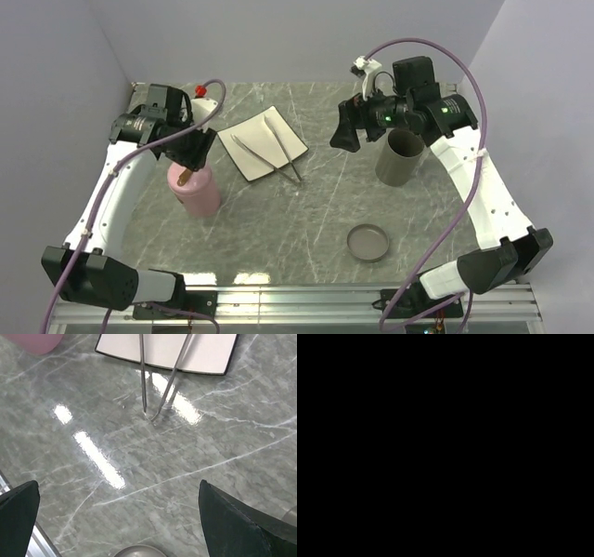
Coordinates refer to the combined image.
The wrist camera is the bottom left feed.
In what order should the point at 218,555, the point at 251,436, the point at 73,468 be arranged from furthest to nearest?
the point at 73,468 > the point at 251,436 > the point at 218,555

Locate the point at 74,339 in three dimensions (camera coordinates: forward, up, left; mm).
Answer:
(498, 190, 133)

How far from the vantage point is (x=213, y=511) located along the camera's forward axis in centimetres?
12.4

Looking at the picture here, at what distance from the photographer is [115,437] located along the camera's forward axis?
468mm

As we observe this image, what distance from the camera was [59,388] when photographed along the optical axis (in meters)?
0.497

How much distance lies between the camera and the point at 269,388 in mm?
426

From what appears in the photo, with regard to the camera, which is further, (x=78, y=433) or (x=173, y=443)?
(x=78, y=433)

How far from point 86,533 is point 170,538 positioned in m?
0.141

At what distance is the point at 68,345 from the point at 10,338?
0.322 ft

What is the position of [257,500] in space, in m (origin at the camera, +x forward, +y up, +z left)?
(0.416, -0.080, -0.158)

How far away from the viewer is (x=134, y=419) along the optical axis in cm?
46.4

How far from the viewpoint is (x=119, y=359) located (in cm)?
47.8

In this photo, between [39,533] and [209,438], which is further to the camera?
[39,533]

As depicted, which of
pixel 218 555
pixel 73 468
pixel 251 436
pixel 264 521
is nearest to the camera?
pixel 264 521

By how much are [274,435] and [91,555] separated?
34.5cm

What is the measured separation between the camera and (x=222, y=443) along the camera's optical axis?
0.433 meters

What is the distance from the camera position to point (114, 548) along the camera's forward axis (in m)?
0.455

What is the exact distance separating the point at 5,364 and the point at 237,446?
1.482 feet

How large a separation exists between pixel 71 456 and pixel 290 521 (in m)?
0.351

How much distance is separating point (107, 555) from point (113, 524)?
0.052 metres

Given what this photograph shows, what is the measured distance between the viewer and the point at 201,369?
426 millimetres

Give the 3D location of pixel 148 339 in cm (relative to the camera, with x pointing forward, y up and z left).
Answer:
(45.4, 16.9, 0.1)
